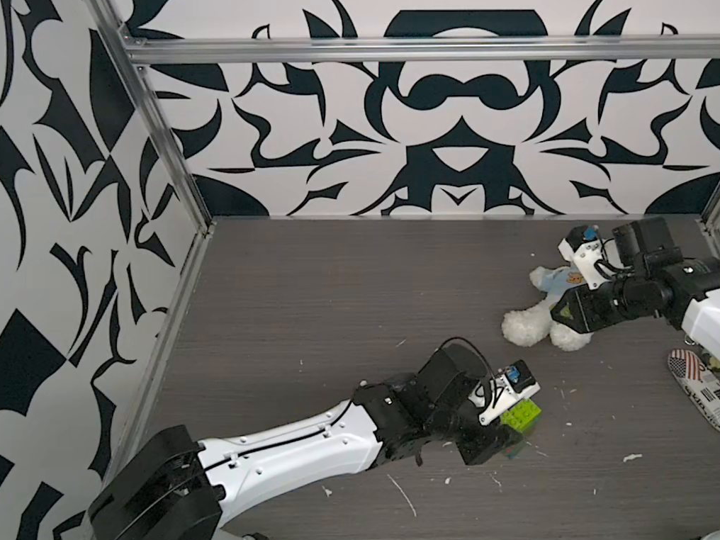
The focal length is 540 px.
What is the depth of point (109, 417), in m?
0.94
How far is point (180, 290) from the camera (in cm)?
116.9
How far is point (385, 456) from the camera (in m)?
0.59
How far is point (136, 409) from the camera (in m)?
0.99
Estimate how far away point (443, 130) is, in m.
1.10
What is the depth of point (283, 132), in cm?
110.0
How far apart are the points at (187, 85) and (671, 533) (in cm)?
113.0
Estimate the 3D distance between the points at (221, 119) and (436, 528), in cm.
85.4
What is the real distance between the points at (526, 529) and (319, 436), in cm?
45.1
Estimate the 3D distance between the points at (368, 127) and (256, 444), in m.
0.76
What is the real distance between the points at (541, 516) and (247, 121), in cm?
90.0
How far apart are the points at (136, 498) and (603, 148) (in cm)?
102.7
